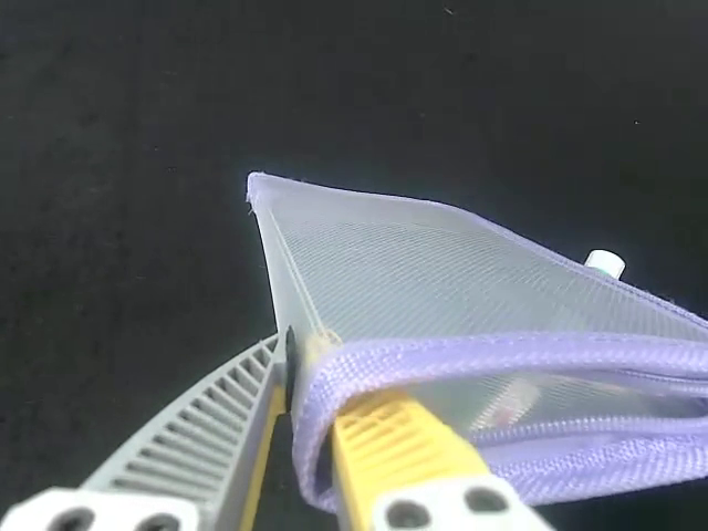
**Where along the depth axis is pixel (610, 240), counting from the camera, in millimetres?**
~311 millimetres

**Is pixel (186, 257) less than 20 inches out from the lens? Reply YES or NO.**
YES

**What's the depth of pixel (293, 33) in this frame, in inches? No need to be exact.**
~13 inches

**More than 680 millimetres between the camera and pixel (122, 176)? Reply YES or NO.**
NO

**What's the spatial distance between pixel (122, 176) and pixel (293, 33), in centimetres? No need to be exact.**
~14 centimetres

